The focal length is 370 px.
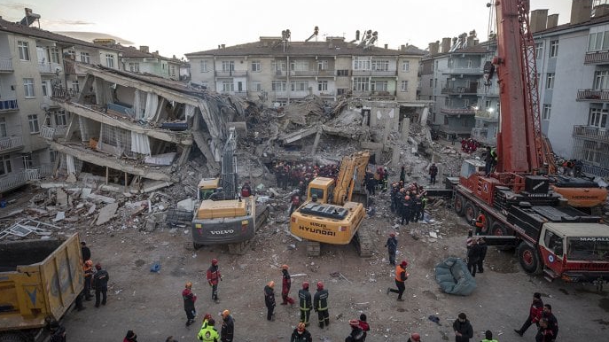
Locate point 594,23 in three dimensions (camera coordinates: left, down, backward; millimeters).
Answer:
(-18520, -9434, -23620)

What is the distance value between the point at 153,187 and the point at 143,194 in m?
0.63

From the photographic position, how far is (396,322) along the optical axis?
9737 mm

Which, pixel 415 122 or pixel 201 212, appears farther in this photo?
pixel 415 122

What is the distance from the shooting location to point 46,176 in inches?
930

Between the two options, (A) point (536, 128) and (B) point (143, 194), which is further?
(B) point (143, 194)

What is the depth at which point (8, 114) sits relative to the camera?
78.1ft

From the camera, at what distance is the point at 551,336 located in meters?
7.89

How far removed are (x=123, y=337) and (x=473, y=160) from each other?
57.3 ft

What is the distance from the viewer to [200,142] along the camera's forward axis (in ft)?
68.4

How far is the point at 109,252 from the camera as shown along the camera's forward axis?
14201 mm

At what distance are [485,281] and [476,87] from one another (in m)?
35.6

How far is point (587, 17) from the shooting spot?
26.5 m

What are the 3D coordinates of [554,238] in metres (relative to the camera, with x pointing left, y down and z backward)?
(-7.12, 1.93, -10.53)

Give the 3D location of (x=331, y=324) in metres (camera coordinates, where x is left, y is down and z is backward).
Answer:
(-0.69, 4.01, -9.65)

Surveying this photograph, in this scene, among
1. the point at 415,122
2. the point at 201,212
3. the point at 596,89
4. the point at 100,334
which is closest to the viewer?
the point at 100,334

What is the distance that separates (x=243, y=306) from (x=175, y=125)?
12.8 metres

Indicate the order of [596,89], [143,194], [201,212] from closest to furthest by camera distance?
1. [201,212]
2. [143,194]
3. [596,89]

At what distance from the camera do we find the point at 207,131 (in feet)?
71.6

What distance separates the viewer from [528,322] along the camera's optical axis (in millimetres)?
8944

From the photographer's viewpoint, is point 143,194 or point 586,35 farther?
point 586,35

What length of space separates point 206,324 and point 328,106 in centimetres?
2775

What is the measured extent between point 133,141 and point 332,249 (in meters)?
13.3
